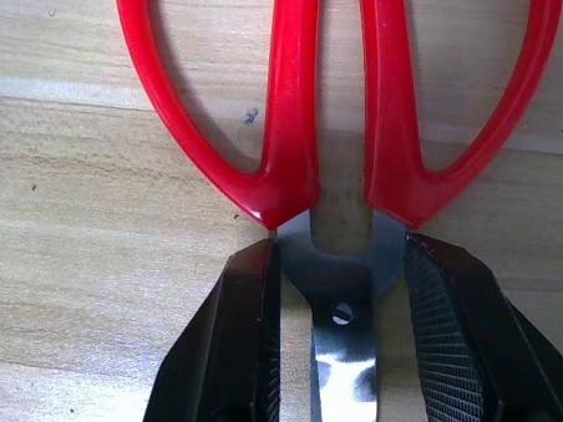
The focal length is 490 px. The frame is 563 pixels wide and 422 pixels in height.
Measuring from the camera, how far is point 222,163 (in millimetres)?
112

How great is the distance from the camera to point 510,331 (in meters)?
0.07

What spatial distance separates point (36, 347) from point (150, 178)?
46 mm

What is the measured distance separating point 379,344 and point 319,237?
1.04 inches

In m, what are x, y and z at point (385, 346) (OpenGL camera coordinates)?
(0.021, -0.028, -0.101)

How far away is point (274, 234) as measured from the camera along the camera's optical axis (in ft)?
0.35

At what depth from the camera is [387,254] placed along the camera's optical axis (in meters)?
0.11

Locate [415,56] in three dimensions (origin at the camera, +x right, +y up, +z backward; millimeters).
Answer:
(29, 34, -105)

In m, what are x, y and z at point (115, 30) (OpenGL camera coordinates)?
(-0.038, 0.041, -0.113)

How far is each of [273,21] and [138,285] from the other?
2.58 inches

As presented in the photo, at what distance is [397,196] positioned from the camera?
0.11 metres

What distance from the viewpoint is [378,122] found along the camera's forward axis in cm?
10.7

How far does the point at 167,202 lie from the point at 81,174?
0.02 m

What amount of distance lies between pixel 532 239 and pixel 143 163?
88 mm

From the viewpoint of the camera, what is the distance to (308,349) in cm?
10.9

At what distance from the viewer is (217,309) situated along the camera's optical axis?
3.06 inches

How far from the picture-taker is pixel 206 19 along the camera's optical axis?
0.355 feet

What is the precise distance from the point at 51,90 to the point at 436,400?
103 millimetres
